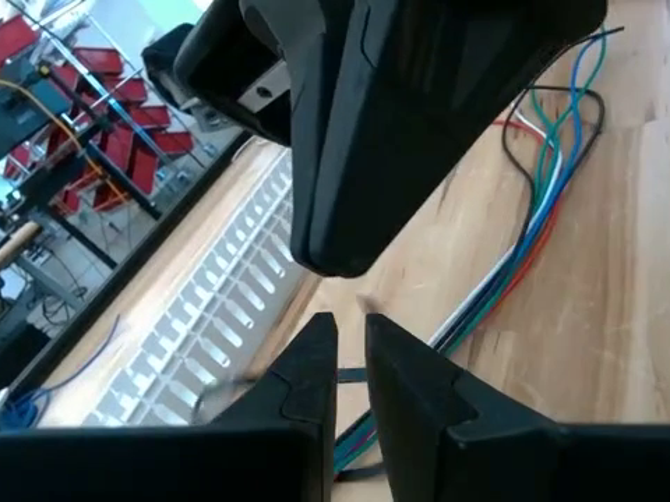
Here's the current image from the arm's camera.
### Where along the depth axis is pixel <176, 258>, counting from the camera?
around 51.1 centimetres

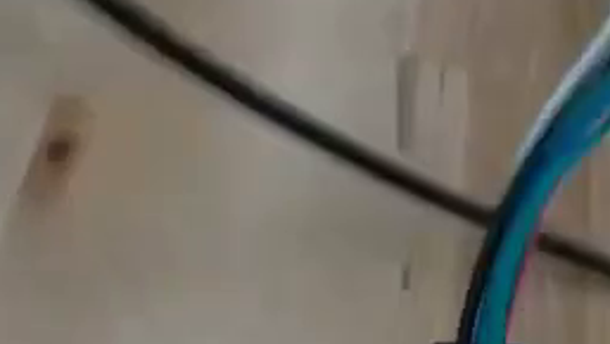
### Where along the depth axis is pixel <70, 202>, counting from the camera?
around 15.6 centimetres

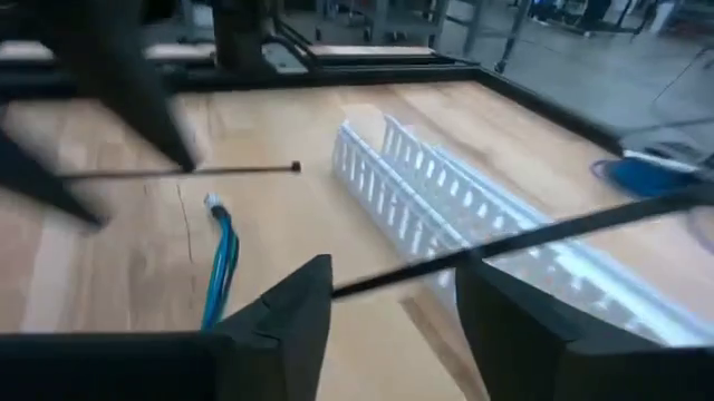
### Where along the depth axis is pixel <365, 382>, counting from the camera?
around 16.9 centimetres

